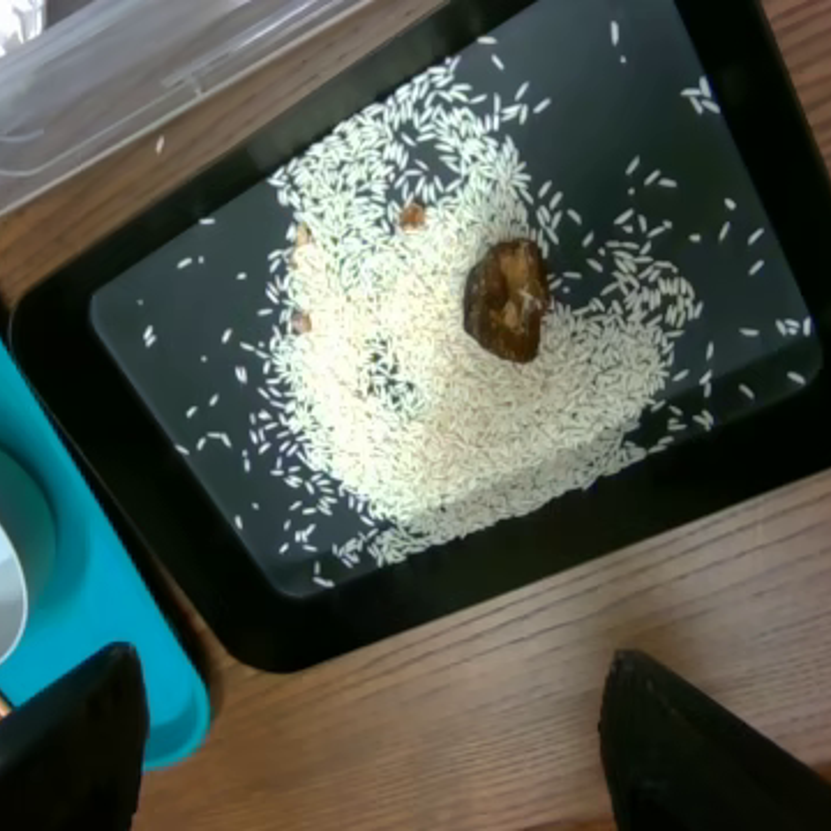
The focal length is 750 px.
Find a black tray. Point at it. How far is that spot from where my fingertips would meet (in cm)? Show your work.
Where the fingertips would meet: at (368, 687), depth ≈ 9.5 cm
Black tray: at (809, 418), depth ≈ 26.9 cm
Forward = object depth - fingertip depth = 26.9 - 9.5 = 17.4 cm
Right of the fingertips ≈ 15.9 cm
Down from the fingertips ≈ -3.2 cm
Distance = √(forward² + right² + down²) = √(17.4² + 15.9² + (-3.2)²) = 23.8 cm
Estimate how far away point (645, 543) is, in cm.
31.1
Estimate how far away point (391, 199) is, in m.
0.274
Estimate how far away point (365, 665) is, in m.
0.362
